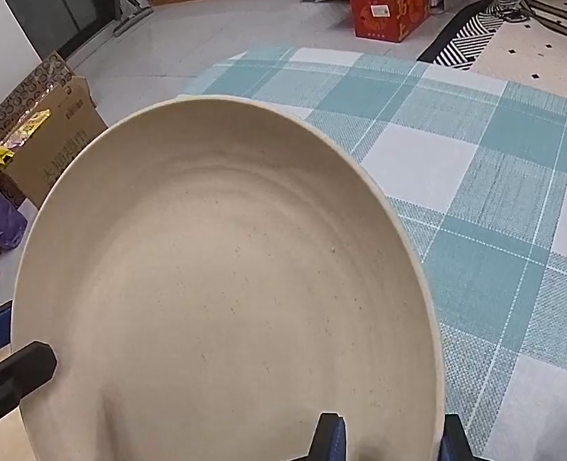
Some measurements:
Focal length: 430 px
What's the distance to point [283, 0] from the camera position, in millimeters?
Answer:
The depth is 1724 millimeters.
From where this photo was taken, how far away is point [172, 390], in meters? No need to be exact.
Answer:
Estimated at 0.16 meters.
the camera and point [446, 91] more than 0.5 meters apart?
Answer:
No
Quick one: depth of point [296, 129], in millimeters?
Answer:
132 millimeters from the camera.
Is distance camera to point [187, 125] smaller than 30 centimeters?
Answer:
Yes
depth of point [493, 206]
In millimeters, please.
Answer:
Maybe 263 millimeters.
